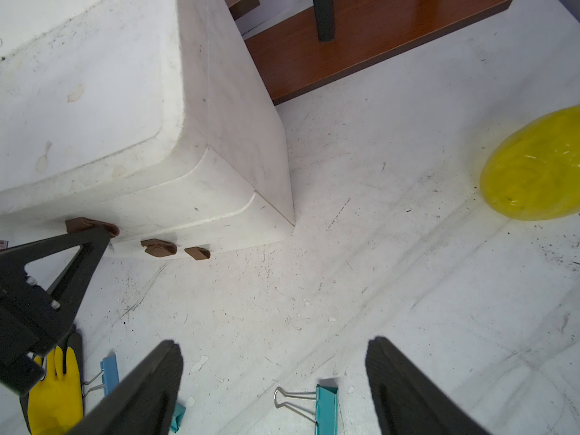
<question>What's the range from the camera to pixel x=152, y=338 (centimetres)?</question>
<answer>38.0 centimetres</answer>
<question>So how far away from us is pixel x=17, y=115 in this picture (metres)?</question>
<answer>0.197 metres</answer>
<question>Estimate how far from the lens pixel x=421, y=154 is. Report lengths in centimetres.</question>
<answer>34.5 centimetres</answer>
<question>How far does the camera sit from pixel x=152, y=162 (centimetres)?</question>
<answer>13.4 centimetres</answer>
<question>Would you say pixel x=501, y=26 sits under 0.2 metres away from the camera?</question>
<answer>No</answer>
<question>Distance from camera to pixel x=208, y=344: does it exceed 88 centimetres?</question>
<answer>No</answer>
